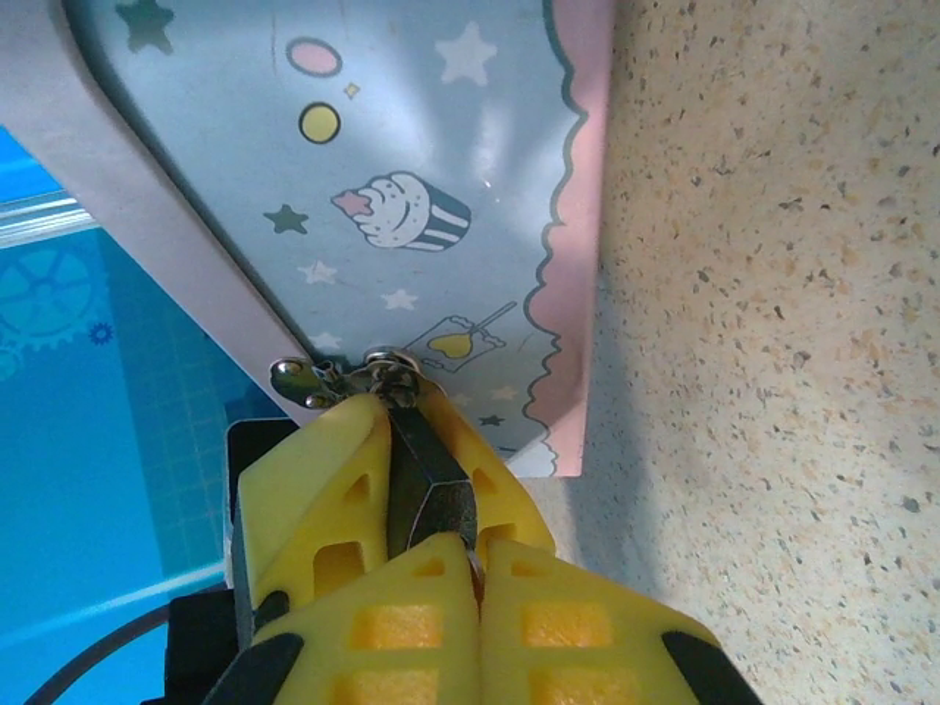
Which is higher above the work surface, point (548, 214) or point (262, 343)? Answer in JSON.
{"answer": "point (262, 343)"}
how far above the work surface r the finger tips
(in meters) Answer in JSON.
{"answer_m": 0.088}
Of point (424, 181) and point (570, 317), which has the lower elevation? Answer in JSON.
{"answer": "point (570, 317)"}
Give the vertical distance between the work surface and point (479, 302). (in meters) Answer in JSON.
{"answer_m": 0.071}
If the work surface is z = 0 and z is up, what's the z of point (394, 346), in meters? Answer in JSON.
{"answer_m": 0.090}
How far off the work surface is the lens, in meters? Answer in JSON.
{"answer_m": 0.094}
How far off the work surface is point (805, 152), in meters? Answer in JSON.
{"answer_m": 0.000}
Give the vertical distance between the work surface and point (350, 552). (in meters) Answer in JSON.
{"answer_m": 0.108}
